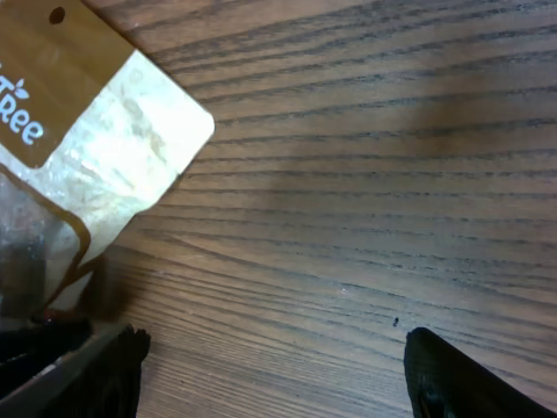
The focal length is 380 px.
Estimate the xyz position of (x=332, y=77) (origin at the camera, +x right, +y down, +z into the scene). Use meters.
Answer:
(0.019, -0.047, 0.133)

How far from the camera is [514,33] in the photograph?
0.359 feet

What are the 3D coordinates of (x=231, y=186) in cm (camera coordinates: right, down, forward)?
(-2.0, -1.0, 16.4)

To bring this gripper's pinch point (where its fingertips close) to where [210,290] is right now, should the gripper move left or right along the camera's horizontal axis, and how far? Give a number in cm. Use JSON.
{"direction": "left", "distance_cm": 3.5}

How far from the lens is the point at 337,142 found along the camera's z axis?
140 mm

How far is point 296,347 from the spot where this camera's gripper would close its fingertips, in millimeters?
94

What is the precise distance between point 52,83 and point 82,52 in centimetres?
2.0

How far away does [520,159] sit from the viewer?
0.12m

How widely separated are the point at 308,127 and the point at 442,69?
1.94 inches

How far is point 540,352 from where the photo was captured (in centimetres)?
14.0

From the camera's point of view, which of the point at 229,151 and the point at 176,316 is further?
the point at 176,316

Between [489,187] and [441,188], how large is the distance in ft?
0.05

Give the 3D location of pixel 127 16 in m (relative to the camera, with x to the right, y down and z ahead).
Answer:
(-0.062, -0.079, 0.153)

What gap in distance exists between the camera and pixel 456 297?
0.474ft

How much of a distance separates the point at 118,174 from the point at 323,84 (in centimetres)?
10.1

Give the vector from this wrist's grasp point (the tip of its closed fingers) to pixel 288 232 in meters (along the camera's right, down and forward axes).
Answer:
(0.003, -0.024, 0.067)

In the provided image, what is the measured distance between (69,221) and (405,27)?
170 millimetres

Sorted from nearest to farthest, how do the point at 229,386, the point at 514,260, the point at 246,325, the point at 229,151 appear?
1. the point at 514,260
2. the point at 229,151
3. the point at 246,325
4. the point at 229,386

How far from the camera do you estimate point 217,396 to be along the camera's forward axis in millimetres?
218

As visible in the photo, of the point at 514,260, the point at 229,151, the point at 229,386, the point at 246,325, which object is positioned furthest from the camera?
the point at 229,386

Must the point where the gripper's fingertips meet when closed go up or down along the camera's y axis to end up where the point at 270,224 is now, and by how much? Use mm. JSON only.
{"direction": "up", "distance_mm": 28}

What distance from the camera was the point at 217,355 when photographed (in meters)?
0.21

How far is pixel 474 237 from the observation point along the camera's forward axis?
13.4cm

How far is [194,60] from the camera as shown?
150mm

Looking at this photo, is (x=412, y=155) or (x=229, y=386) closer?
(x=412, y=155)

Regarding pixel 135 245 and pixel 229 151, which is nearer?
pixel 229 151

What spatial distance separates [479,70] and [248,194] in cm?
9.6
